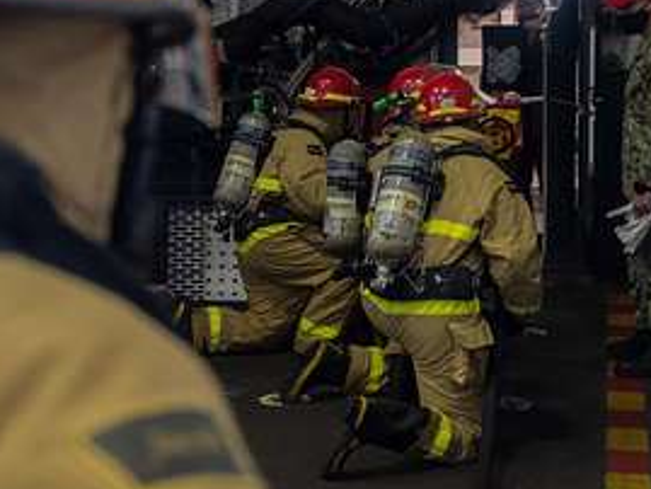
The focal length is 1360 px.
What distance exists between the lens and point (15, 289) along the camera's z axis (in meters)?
0.94

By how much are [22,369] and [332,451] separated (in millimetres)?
5186

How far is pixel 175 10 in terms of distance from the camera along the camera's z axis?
3.76 feet

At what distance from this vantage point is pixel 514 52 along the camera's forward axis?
32.9ft

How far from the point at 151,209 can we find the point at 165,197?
7.65 meters

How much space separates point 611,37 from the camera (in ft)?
33.9

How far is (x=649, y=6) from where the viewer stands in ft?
25.0

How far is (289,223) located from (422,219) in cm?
204

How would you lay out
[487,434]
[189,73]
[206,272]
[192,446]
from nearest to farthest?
1. [192,446]
2. [189,73]
3. [487,434]
4. [206,272]

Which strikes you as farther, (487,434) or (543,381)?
(543,381)

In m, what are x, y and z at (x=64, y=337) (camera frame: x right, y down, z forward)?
(-0.18, 0.06, 0.92)

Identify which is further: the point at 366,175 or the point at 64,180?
the point at 366,175

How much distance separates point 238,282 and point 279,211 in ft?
4.13

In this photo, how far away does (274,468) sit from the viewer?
19.0 feet

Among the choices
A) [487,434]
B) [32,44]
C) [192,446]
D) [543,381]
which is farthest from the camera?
[543,381]

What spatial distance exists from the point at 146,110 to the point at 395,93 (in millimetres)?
5829

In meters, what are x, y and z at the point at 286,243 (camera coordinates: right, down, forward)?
(-0.22, -0.01, 7.79)

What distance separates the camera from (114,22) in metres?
1.19

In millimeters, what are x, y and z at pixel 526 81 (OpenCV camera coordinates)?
(1462, -1190, 10106)

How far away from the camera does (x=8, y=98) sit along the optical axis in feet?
3.61

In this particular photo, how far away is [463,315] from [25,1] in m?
4.92

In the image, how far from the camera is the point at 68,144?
3.76 feet

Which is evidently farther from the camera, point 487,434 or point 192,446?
point 487,434
